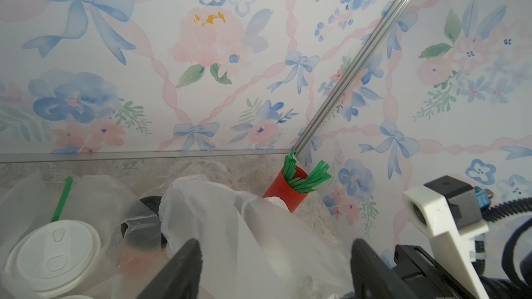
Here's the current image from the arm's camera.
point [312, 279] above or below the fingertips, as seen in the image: Below.
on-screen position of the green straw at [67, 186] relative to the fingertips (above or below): Above.
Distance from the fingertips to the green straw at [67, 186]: 374mm.
